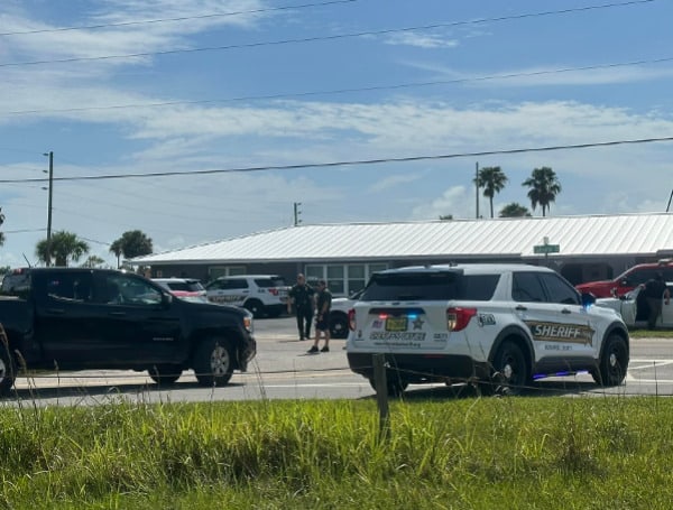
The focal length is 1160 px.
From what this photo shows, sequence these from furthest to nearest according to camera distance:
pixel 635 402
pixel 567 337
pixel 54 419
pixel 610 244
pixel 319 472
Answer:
1. pixel 610 244
2. pixel 567 337
3. pixel 635 402
4. pixel 54 419
5. pixel 319 472

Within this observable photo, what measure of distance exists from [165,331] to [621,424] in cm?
911

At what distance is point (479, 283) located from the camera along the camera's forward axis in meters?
14.6

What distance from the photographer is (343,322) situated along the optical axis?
31.9 m

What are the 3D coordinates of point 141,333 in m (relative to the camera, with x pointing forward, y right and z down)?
(17.17, -2.89, 1.17)

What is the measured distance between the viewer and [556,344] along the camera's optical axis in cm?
1543

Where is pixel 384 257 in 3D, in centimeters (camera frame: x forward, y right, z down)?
(5512, 227, 11)

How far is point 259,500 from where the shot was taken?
7.57 m

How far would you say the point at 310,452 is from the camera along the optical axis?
822 centimetres

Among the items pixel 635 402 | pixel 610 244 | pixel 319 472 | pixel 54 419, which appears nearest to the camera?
pixel 319 472

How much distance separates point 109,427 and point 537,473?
3.42 metres

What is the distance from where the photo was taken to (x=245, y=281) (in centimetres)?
4747

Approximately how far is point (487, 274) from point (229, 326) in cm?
497

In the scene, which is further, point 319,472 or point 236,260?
point 236,260

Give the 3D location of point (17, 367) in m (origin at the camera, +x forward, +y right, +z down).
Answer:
(15.79, -4.35, 1.53)

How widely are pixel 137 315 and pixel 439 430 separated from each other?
9308mm

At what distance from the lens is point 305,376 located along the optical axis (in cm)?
1952

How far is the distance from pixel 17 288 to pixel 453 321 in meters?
6.42

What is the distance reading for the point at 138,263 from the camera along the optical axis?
60.8m

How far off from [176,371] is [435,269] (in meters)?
5.27

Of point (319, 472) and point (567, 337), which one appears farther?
point (567, 337)

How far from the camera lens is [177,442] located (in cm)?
850
